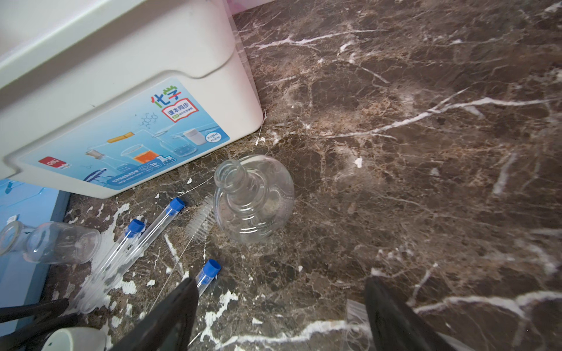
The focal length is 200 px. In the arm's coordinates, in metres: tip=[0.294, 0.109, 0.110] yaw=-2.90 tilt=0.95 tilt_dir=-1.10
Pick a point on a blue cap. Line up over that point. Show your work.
Blue cap: at (211, 267)
Where the gripper would land: (310, 282)
Offset right in the image ~ -0.098 m
Offset up in the image ~ 0.014 m
Image right, in the arm's axes = (cos(yaw), sin(yaw)) = (cos(-2.90), sin(-2.90)) = (-0.971, -0.239)
Image up, in the arm's axes = (-sin(yaw), cos(yaw)) = (0.239, -0.971)
Move = offset right * image right + offset up * image up = -0.098 * (-0.971, -0.239) + 0.014 * (0.239, -0.971) = (0.099, 0.010) m
New position = tip + move = (0.294, 0.109) + (0.099, 0.010) = (0.393, 0.119) m
Distance to move = sqrt(0.099**2 + 0.010**2) = 0.100 m
Lined up to begin with (within 0.02 m)? 0.100 >= 0.02, so no
